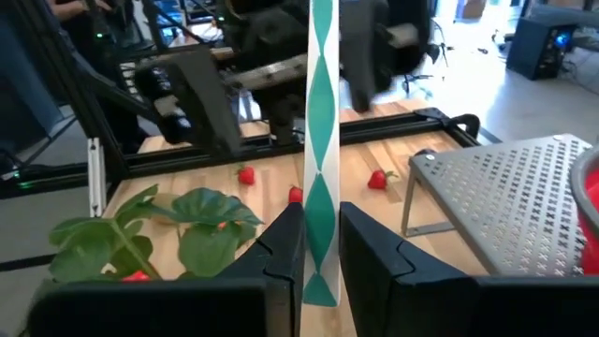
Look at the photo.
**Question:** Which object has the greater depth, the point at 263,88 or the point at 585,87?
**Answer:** the point at 585,87

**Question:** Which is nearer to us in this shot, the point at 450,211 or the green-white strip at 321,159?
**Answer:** the green-white strip at 321,159

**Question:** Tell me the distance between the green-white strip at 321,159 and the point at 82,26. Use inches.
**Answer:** 78.8 inches

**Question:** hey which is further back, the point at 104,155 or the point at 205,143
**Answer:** the point at 104,155

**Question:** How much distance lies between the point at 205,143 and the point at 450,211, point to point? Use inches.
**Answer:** 9.7 inches

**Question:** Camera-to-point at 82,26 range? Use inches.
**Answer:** 62.3 inches

